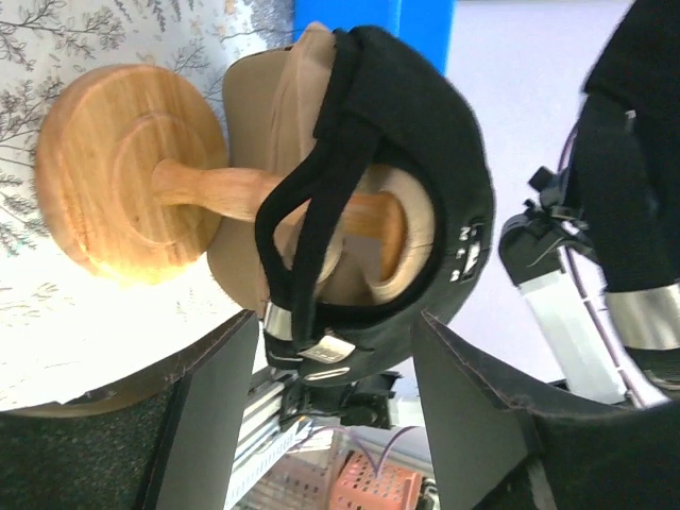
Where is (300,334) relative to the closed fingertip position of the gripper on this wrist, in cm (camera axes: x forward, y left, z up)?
(3.4, 1.5, -1.4)

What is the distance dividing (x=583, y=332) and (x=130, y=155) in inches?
19.49

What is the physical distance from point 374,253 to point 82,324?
0.221m

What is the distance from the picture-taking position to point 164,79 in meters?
0.282

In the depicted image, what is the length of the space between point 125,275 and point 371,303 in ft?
0.603

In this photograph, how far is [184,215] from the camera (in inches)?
12.39

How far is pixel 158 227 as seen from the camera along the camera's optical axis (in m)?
0.294

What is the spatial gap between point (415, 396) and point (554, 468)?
61.3 cm

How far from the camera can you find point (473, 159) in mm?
194

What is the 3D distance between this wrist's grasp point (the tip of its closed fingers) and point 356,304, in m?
0.047

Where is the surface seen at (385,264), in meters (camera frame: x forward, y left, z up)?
(0.179, -0.018, -0.001)

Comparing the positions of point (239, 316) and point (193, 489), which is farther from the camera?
point (239, 316)

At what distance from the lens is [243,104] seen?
29.4 cm

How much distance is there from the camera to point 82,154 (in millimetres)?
237

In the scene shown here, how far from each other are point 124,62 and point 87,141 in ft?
0.243

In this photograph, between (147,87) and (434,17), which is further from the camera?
(434,17)

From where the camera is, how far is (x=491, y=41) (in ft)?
2.739

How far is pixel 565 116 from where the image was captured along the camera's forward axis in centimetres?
80.4

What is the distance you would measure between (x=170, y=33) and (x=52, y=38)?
93 mm

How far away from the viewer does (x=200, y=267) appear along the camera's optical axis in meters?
0.386

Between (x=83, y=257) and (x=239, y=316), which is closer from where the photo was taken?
(x=239, y=316)

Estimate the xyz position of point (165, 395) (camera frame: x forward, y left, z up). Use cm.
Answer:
(7.1, 3.1, -2.3)

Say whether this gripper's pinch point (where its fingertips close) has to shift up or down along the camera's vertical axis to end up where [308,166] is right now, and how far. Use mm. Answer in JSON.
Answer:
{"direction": "up", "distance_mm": 58}

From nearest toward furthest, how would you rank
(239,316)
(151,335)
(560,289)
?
(239,316) → (151,335) → (560,289)

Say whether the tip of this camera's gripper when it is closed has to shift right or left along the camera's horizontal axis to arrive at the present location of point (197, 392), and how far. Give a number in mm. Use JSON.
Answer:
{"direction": "left", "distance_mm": 25}

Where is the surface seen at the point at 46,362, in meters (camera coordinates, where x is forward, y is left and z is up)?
(0.262, 0.191, -0.065)

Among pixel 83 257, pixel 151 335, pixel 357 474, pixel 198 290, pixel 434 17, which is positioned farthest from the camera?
pixel 357 474
